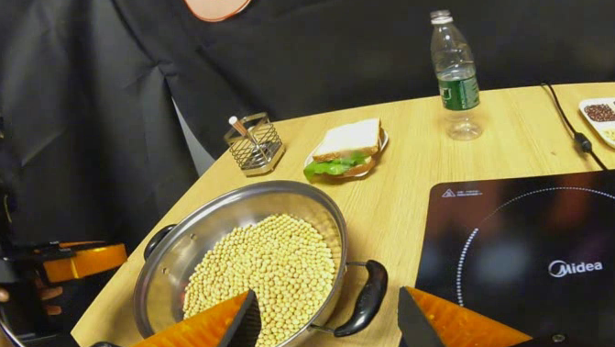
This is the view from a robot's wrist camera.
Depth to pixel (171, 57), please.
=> 0.812 m.
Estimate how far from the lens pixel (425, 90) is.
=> I'd estimate 0.634 m.
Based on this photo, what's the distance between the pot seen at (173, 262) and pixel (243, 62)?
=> Best guess: 0.630 m.
